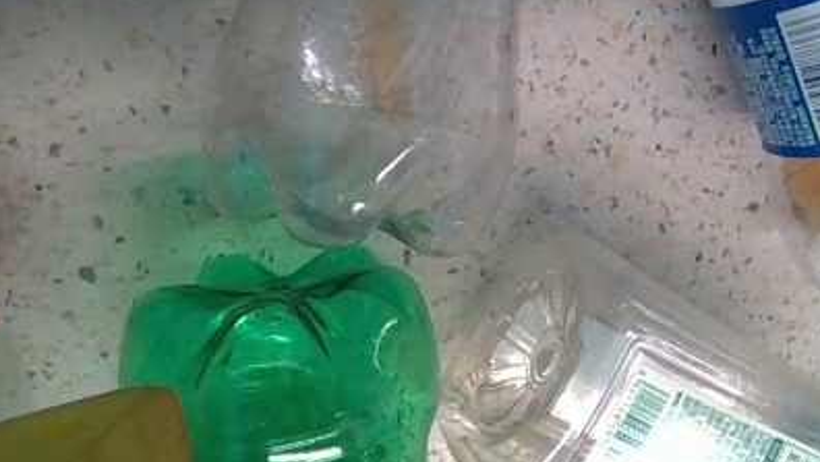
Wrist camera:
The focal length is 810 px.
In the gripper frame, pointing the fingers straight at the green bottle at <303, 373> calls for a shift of 4.0 centimeters to the left and 3.1 centimeters down.
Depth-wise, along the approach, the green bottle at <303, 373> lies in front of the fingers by 4.2 centimeters.
